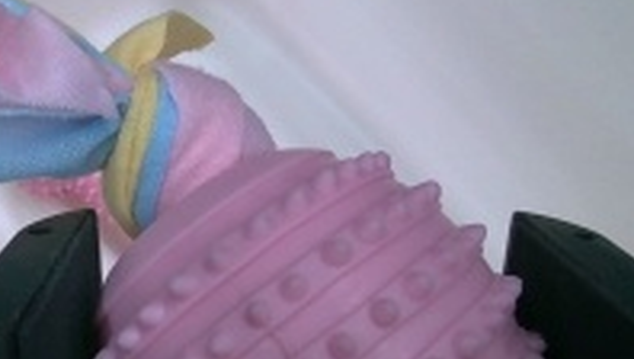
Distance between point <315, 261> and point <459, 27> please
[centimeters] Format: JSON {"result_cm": 19.2}
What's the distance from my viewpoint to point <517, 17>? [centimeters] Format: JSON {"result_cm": 23.5}
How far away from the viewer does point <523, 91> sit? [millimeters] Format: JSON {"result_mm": 249}
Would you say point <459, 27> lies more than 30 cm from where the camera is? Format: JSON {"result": false}
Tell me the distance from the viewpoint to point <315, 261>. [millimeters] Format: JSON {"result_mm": 77}
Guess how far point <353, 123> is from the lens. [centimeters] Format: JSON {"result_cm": 31.4}
